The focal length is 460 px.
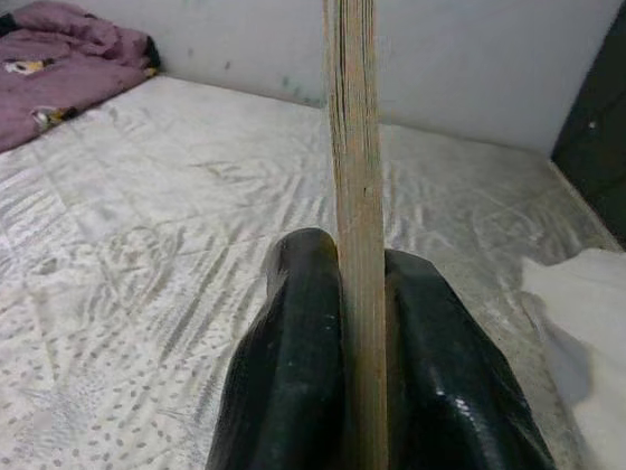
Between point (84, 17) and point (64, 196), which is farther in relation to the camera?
point (84, 17)

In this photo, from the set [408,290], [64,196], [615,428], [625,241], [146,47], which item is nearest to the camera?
[408,290]

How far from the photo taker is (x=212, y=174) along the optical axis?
0.951 metres

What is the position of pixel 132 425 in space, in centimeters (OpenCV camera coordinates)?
(-18.7, 19.8, 47.4)

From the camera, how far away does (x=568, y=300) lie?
635 mm

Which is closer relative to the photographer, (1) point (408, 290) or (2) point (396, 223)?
(1) point (408, 290)

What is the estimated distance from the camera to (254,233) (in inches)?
31.35

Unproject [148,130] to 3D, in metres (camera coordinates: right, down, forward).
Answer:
(-0.392, -0.249, 1.081)

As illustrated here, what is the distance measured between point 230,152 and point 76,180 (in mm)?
334

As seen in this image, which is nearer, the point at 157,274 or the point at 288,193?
the point at 157,274

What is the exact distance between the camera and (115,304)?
0.611 metres

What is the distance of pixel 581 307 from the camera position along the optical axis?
0.610m

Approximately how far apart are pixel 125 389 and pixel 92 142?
666 millimetres

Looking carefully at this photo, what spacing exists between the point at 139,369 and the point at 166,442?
0.101m

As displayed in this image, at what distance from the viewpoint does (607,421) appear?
473mm

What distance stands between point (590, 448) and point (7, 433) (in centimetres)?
59.4

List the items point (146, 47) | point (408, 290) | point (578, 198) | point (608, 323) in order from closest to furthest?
point (408, 290) < point (608, 323) < point (578, 198) < point (146, 47)

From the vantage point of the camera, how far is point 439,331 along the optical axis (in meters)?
0.064

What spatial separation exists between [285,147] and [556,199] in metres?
0.694

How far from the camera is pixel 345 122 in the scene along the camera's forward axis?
8.4 cm

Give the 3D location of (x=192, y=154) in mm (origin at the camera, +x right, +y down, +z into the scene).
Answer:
(-267, -178, 1011)

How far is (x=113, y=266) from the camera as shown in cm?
67.1

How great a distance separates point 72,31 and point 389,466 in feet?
5.276
